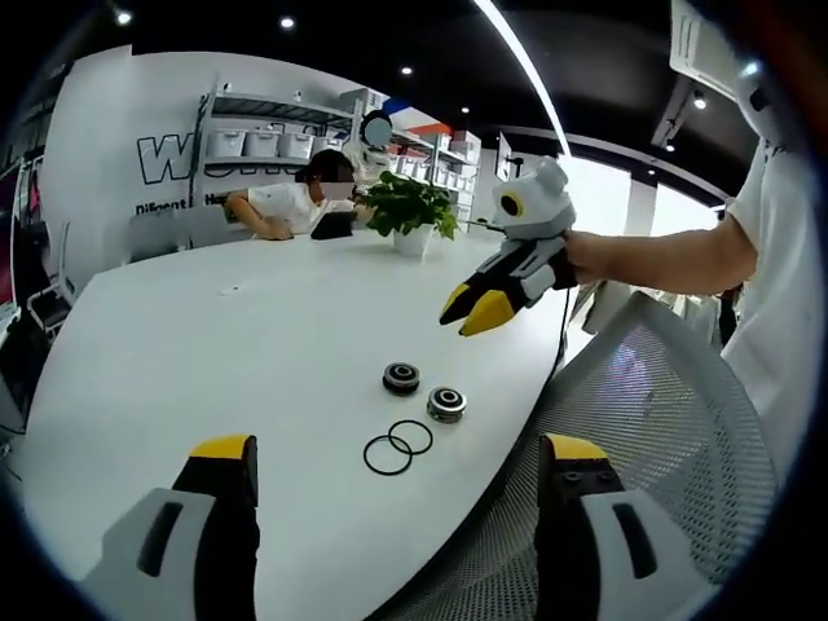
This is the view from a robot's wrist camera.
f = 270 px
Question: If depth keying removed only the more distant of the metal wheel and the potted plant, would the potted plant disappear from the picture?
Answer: yes

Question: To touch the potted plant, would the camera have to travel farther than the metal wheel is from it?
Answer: yes

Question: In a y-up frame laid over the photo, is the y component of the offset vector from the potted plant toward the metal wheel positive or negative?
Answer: negative

